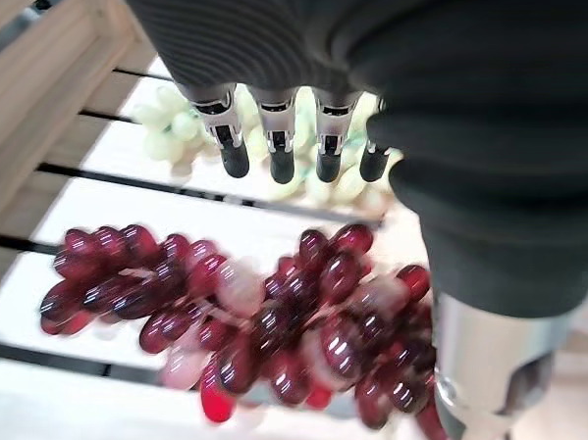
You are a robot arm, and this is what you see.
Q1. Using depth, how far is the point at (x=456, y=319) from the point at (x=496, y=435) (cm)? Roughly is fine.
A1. About 5cm apart.

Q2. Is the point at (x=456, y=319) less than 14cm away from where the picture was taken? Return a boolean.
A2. true

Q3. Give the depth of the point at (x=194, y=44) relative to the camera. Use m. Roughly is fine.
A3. Roughly 0.07m from the viewpoint.

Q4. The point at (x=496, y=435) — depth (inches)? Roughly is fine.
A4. 3in, roughly.

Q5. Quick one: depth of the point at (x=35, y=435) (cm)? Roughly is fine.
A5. Roughly 16cm from the viewpoint.

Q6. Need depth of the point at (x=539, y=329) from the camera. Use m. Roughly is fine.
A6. Somewhere near 0.06m.

